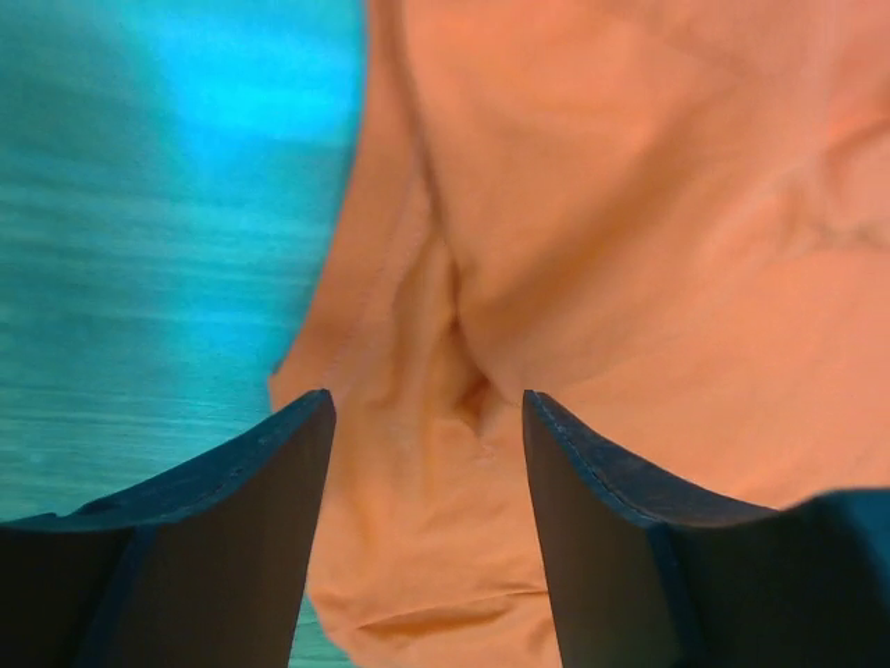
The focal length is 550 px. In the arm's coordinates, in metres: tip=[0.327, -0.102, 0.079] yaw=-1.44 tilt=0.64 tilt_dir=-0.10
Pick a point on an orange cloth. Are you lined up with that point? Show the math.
Orange cloth: pixel (616, 209)
Spot straight below the gripper: (407, 344)
Gap right in the picture: about 0.080 m
Gap up in the picture: about 0.048 m
Picture right, in the arm's axes = (cos(yaw), sin(yaw)) = (cos(-1.44), sin(-1.44)) = (0.130, -0.991)
Picture up, in the arm's axes = (-sin(yaw), cos(yaw)) = (0.991, 0.130)
Move = gap right * picture right + gap up * picture up = 0.080 * (0.130, -0.991) + 0.048 * (0.991, 0.130) = (0.058, -0.073) m
Goal = tip + move = (0.327, -0.102) + (0.058, -0.073) = (0.385, -0.175) m
Length of the move = sqrt(0.058^2 + (-0.073)^2) = 0.093 m
Lined up (within 0.02 m)? 0.093 >= 0.02, so no
